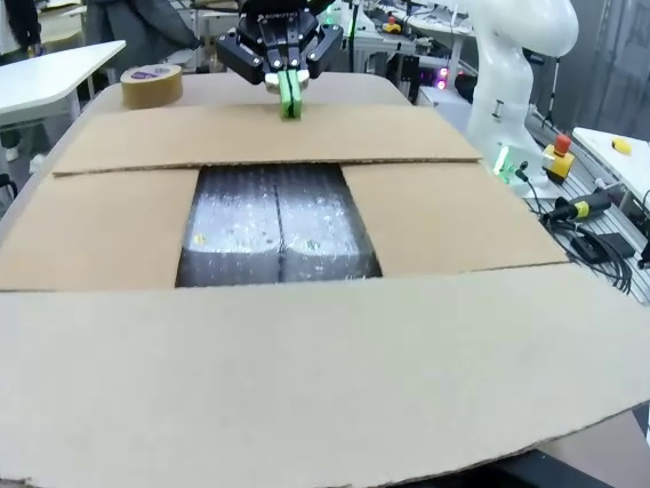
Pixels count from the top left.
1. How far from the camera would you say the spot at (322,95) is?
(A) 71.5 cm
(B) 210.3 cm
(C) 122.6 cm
(A)
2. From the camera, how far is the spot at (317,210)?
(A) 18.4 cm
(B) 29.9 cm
(B)
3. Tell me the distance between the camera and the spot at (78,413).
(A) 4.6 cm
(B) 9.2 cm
(B)
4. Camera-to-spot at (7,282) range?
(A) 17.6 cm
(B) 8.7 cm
(A)
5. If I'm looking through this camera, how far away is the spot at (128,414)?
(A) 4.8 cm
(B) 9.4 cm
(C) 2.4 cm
(B)
